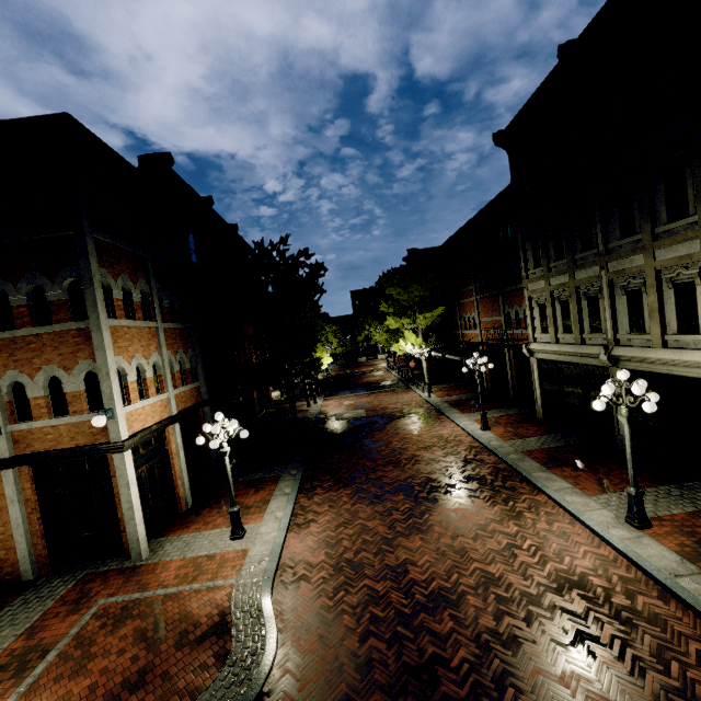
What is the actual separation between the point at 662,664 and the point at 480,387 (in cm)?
1159

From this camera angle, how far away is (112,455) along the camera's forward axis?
9641mm

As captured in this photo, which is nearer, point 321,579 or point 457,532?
point 321,579

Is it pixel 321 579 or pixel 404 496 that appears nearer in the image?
pixel 321 579

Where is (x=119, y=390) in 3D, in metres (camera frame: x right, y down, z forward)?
(-6.38, 1.11, 9.70)

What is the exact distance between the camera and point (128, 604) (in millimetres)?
8047

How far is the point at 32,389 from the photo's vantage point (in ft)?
31.1

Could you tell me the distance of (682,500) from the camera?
8.98 m

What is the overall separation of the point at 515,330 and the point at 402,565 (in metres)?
16.0

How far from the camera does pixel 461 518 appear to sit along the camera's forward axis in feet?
32.1

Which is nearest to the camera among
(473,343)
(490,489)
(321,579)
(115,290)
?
(321,579)

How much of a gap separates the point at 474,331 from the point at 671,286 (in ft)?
55.7

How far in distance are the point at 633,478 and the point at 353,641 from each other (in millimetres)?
7163

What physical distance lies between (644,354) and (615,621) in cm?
761

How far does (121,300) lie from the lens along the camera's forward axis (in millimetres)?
10578

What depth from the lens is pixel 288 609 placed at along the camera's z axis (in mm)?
7367

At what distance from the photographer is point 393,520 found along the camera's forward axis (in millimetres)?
10164

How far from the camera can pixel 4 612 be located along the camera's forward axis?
8.31 metres

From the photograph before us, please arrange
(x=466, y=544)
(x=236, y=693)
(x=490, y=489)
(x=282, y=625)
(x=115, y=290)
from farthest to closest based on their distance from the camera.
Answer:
(x=490, y=489), (x=115, y=290), (x=466, y=544), (x=282, y=625), (x=236, y=693)

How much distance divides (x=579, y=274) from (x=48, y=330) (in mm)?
17151

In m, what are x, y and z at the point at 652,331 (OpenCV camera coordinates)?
(8.84, -0.56, 10.27)

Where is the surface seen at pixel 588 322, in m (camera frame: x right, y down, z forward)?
(8.89, -1.04, 13.08)

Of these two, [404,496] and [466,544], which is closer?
[466,544]
